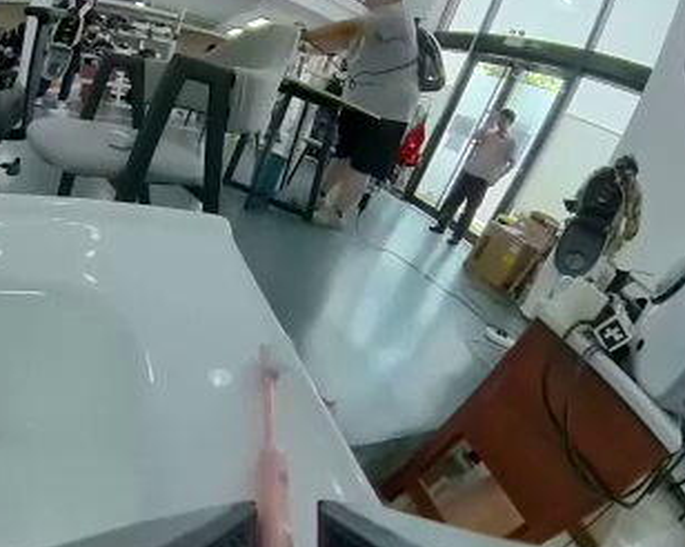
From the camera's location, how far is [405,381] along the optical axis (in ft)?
3.520

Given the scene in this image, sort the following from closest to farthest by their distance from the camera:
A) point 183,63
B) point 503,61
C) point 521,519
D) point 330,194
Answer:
point 183,63, point 521,519, point 330,194, point 503,61

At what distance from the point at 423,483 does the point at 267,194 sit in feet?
6.180

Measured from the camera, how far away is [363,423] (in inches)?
32.05

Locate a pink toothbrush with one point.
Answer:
(267, 439)

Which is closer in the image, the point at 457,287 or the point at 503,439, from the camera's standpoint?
the point at 503,439

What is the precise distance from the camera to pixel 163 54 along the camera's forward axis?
13.832 ft

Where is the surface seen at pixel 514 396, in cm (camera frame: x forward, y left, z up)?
(69.2, -39.6, -26.2)

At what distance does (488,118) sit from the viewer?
3.953 metres

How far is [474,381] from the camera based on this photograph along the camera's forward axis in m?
1.273

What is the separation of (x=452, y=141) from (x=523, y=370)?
4700 mm

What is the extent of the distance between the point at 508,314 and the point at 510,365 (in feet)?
5.987

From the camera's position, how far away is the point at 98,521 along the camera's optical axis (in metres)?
0.080

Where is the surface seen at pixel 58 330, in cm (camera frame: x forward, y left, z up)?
(14.1, 15.3, -2.5)

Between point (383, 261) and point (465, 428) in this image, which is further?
point (383, 261)

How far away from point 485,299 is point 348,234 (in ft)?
3.685

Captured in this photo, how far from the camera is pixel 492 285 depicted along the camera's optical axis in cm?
290.7

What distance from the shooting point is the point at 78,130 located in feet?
1.924
